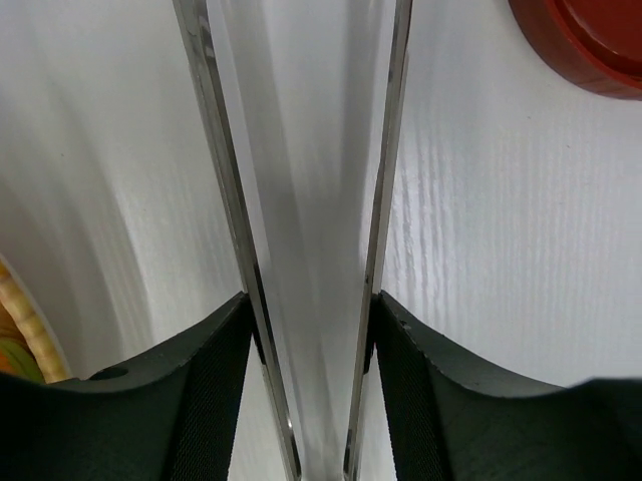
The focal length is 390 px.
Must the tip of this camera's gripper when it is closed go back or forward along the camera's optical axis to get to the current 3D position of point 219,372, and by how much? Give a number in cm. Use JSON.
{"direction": "back", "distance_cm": 5.5}

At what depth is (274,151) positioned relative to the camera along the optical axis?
5.54 inches

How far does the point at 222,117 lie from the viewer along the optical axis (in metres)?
0.14

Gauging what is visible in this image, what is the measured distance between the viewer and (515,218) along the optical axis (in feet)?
0.49

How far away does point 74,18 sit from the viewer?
0.13 metres

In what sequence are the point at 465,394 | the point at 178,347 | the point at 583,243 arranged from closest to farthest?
the point at 465,394 → the point at 178,347 → the point at 583,243

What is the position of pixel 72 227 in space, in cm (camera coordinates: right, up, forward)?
(-9.2, 0.6, 14.4)

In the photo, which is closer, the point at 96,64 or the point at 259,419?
the point at 96,64

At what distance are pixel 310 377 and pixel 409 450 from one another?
78 mm

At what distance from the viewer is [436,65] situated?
0.447ft

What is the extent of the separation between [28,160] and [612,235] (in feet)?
0.73

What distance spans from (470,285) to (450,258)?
14mm

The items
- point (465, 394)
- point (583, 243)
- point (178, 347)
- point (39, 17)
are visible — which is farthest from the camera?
point (583, 243)

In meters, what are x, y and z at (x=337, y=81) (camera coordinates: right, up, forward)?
(0.006, 0.056, 0.136)

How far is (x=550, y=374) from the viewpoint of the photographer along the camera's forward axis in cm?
16.6

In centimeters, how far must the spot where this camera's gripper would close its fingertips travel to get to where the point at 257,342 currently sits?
3.0

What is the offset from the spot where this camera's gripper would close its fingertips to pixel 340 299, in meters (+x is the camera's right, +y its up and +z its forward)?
(0.011, -0.002, 0.006)

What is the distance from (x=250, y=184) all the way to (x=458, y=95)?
0.266ft

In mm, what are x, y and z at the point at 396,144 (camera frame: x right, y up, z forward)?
(27, 36, 142)

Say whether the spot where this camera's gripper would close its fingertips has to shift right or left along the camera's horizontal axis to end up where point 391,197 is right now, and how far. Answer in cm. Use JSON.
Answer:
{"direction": "right", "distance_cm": 3.0}

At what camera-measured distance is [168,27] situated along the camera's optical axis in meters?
0.13

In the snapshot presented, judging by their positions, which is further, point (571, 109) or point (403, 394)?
point (571, 109)

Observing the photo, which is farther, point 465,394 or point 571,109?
point 571,109

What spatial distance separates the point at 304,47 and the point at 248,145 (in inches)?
1.51

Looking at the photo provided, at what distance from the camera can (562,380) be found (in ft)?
0.55

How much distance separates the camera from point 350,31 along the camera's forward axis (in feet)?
0.43

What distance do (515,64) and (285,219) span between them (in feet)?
0.32
